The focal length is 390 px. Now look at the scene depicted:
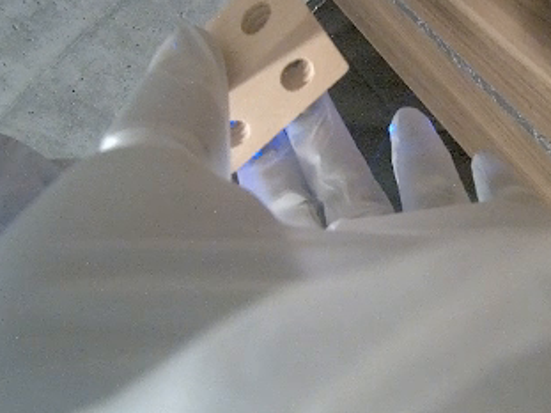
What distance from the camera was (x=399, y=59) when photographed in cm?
53.9

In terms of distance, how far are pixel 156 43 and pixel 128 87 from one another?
108 mm

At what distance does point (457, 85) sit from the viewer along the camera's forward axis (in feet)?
1.202

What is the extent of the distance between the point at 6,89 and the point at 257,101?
2.641ft

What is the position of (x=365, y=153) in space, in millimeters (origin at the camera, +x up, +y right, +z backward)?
(83, 155, -647)

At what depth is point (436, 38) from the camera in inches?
13.30

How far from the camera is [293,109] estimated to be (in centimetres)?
14.2

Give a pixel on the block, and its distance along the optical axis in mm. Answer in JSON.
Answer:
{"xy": [275, 48], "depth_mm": 133}

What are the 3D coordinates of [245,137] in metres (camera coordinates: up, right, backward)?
(0.023, -0.009, -0.145)

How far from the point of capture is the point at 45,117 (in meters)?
0.857

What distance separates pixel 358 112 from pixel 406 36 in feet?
0.805

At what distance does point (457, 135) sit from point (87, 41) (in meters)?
0.655

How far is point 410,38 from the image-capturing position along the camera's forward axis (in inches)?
16.60

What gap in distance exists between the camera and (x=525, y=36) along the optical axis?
196mm

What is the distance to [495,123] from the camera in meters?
0.333
